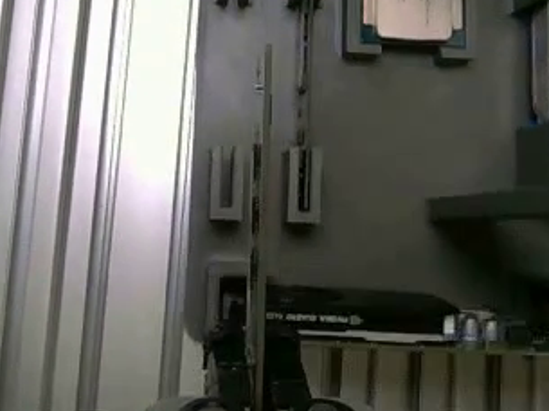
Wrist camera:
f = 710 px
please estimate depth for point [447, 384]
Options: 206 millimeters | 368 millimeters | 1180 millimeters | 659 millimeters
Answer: 368 millimeters
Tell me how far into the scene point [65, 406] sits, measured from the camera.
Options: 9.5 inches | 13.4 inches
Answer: 13.4 inches
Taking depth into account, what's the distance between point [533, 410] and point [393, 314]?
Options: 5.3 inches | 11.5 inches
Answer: 5.3 inches
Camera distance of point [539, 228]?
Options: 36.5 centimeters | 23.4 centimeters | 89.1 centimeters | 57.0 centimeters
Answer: 36.5 centimeters
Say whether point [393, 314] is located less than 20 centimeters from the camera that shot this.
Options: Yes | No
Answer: No
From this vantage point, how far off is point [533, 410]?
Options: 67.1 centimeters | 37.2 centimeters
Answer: 37.2 centimeters
